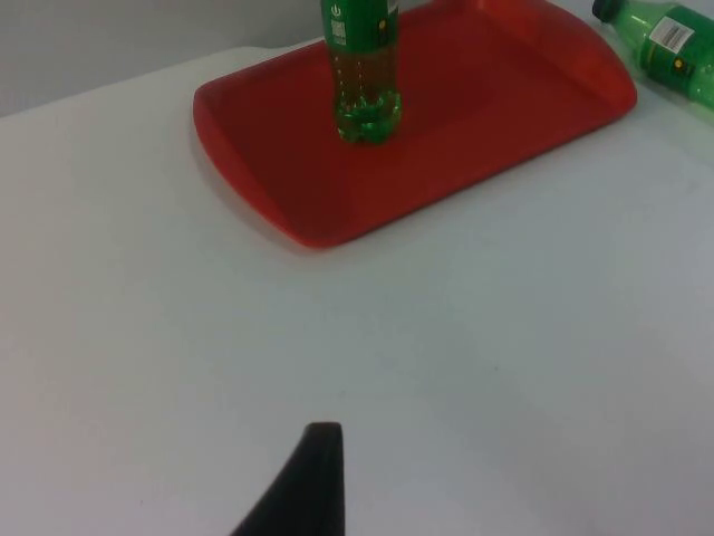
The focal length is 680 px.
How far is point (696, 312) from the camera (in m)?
0.485
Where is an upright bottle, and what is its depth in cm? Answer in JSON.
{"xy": [365, 68], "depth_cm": 55.7}
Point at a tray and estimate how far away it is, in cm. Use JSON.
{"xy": [503, 101], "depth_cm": 64.8}
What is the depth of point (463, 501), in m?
0.405
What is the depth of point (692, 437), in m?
0.424
